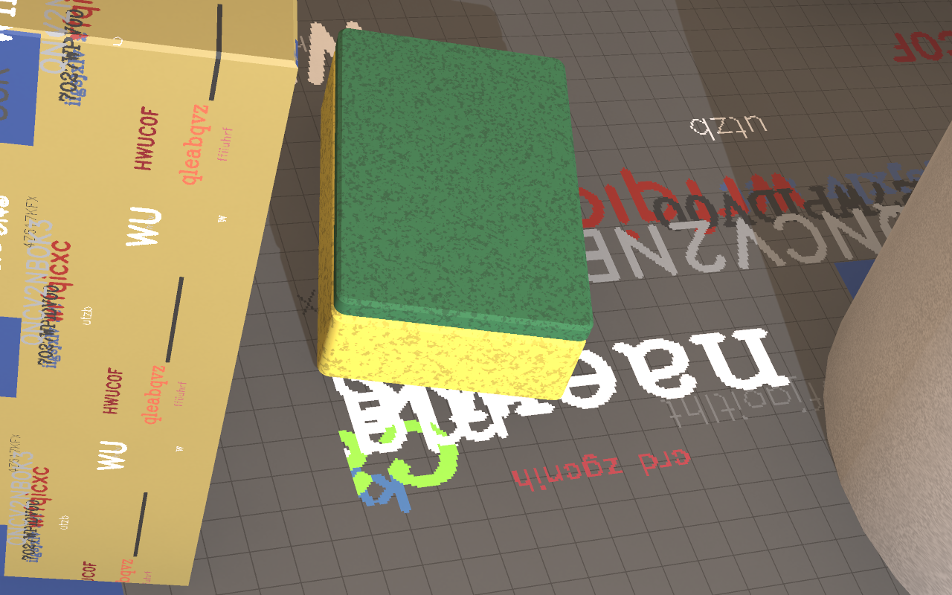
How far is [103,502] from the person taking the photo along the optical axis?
376 mm

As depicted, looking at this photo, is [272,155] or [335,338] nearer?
[272,155]

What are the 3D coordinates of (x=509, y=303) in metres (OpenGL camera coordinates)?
(0.008, -0.001, -0.439)

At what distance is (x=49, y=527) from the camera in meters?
0.382

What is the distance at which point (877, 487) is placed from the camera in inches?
17.73

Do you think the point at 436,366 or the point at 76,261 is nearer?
the point at 76,261

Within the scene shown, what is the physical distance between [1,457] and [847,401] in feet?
0.710

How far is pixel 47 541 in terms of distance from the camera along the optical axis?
386 mm

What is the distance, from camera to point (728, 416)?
0.473m

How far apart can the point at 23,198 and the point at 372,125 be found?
6.77 inches

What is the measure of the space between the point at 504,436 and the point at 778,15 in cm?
20.7

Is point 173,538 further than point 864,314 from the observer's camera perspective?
No

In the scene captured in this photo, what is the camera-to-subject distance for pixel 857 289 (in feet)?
1.689

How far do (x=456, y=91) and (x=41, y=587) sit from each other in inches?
6.77

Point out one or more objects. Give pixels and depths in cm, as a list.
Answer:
- sponge (449, 219): 45.2 cm

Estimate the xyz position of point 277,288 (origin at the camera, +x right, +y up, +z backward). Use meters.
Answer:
(-0.051, 0.002, -0.466)

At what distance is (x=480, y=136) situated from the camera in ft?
1.555

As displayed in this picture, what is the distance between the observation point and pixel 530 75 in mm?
494
